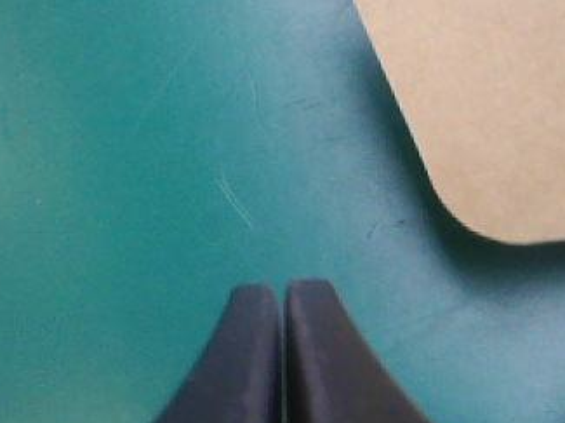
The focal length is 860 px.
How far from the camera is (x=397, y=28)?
0.652 ft

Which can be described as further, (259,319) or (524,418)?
(524,418)

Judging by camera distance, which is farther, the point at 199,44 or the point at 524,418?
the point at 199,44

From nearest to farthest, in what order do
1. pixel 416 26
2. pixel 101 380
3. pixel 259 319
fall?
1. pixel 259 319
2. pixel 416 26
3. pixel 101 380

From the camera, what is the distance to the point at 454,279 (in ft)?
0.738

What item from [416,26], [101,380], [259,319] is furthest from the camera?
[101,380]

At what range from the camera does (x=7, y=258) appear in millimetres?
245

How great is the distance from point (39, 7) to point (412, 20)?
0.411ft

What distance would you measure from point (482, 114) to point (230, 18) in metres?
0.087

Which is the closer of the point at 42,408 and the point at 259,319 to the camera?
the point at 259,319

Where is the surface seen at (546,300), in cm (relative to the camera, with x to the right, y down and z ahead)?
(6.6, 2.2, 22.1)

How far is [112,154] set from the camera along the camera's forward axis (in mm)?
247

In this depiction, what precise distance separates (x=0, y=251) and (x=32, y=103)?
0.146ft

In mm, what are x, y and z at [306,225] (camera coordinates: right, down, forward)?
(7, 4, 234)

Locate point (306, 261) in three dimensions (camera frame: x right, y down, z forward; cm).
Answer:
(0.6, 1.3, 23.2)

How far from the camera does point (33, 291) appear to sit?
0.241 meters

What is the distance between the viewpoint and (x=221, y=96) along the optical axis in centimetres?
24.6

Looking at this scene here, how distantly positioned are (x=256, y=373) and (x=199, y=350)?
140 mm

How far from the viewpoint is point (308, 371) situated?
94mm

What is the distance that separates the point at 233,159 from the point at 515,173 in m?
0.078

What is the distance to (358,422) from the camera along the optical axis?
84 millimetres

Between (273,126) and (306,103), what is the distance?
1.1cm

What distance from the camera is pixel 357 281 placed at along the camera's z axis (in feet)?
0.750
